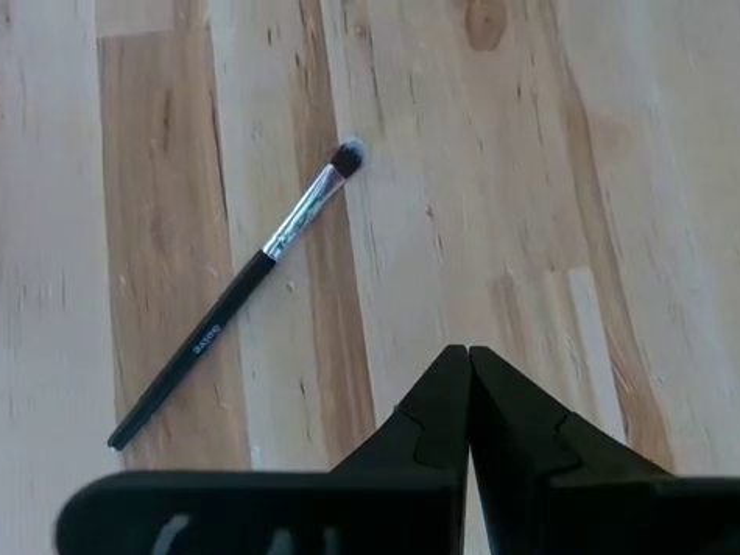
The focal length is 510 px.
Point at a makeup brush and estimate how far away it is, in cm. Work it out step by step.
Location: (351, 155)
Opposite edges: (110, 444), (362, 142)
Size in pixels = sqrt((362 - 110)**2 + (444 - 142)**2) = 393 px
Actual size ~ 13.9 cm
Distance from the camera = focal length * actual size / size in pixels = 510 * 13.9 / 393 = 18.0 cm
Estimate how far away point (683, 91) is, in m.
0.207
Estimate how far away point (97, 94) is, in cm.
19.3
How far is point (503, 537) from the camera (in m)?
0.077
